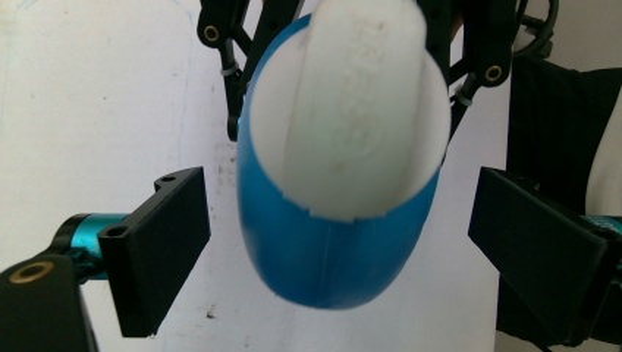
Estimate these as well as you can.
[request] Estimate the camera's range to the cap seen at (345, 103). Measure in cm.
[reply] 8.6
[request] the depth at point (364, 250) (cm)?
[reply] 10.1
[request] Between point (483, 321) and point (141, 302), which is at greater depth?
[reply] point (483, 321)
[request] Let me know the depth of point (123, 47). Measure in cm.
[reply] 30.3
